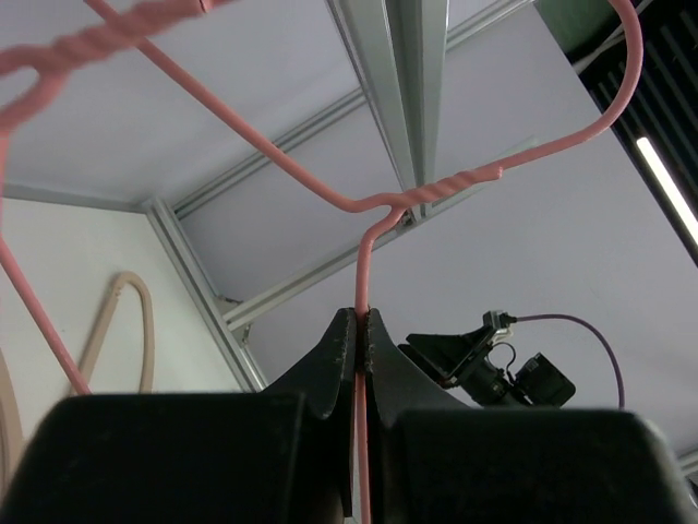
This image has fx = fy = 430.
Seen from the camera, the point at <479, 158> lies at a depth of 930 millimeters.
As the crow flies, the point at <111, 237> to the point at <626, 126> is 3043 millimeters.
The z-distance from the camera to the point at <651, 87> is 2338 millimeters.
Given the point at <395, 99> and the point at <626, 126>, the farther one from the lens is the point at <626, 126>.
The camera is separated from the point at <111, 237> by 738 millimeters.
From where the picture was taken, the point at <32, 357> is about 493 millimeters away.
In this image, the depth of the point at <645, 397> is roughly 901 millimeters.
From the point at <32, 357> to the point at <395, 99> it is 539 millimeters.
